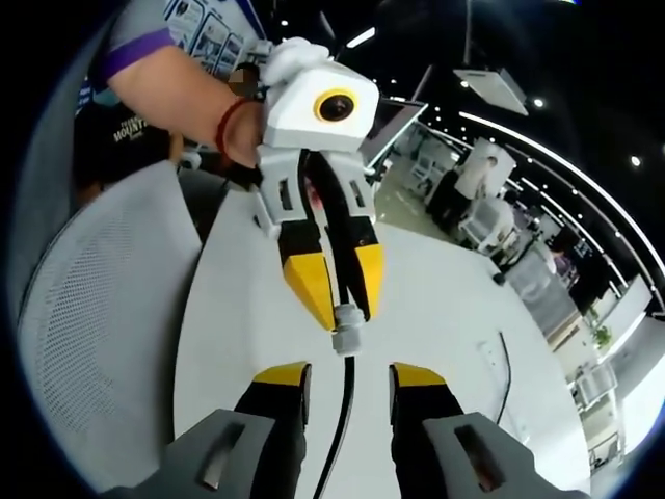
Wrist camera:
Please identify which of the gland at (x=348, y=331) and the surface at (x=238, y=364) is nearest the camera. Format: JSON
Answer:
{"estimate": "gland at (x=348, y=331)"}
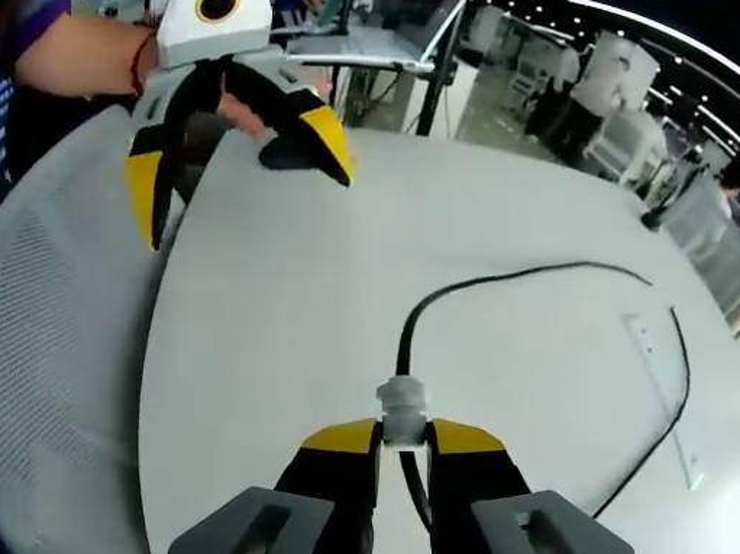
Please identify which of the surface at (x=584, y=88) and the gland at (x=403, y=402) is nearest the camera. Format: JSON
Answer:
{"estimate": "gland at (x=403, y=402)"}
